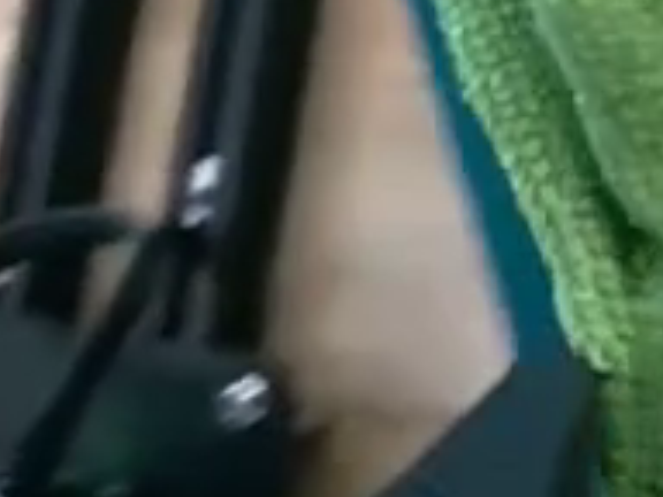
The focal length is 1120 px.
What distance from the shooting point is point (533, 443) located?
0.260ft

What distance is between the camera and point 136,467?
0.25 meters

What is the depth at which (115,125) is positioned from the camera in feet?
0.99

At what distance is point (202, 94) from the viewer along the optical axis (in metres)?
0.27

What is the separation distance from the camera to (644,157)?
0.10 m

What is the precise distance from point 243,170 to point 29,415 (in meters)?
0.07

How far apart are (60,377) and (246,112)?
0.07 meters

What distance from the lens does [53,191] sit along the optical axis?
11.77 inches

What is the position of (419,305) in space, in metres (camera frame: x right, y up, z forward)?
(0.020, -0.012, 0.245)

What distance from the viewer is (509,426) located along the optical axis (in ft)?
0.27

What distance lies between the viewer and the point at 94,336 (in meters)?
0.25

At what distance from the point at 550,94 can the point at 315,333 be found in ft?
0.53

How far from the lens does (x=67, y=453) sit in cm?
25.2

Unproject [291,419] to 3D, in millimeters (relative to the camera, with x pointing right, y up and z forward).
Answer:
(-7, -36, 247)

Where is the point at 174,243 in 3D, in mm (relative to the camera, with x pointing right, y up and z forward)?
(-33, 2, 265)
